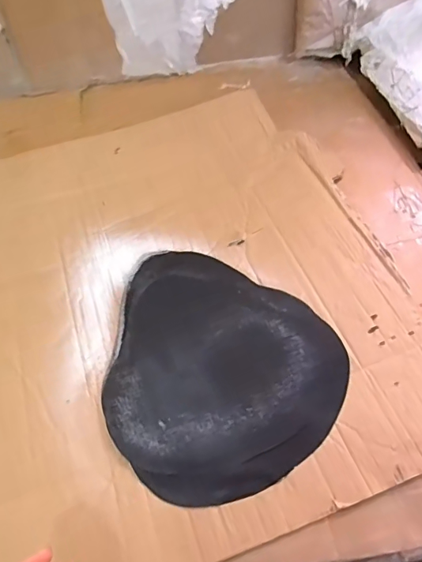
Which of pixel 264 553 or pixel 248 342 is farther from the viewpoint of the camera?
pixel 248 342

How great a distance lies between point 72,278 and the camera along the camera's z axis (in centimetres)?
80.1

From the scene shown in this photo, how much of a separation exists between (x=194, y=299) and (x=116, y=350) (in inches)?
5.78

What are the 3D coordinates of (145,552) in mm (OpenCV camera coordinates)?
(-79, 331, 546)

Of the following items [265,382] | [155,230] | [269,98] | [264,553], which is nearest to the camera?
[264,553]

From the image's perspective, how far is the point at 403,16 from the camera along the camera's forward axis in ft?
3.619

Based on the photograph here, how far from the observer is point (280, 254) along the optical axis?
2.620ft

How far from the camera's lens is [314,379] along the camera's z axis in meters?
0.652

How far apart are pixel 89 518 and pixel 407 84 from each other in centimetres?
103.8

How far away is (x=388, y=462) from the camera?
58.4 cm

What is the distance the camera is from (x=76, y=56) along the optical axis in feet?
3.777

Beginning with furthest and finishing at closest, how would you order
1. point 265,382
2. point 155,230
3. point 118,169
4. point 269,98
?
point 269,98
point 118,169
point 155,230
point 265,382

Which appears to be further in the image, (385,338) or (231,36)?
(231,36)

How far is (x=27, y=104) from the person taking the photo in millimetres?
1179

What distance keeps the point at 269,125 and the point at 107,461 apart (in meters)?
0.755

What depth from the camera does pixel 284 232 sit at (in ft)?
2.710

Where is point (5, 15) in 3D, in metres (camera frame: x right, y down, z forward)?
(-0.490, -0.632, 1.069)

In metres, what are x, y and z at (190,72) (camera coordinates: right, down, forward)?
(-0.056, -0.564, 1.212)

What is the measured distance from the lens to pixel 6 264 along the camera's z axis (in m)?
0.822

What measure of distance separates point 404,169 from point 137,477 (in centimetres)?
75.7

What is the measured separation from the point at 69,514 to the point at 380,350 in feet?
1.591

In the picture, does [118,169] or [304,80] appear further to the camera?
[304,80]

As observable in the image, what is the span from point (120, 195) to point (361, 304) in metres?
0.512
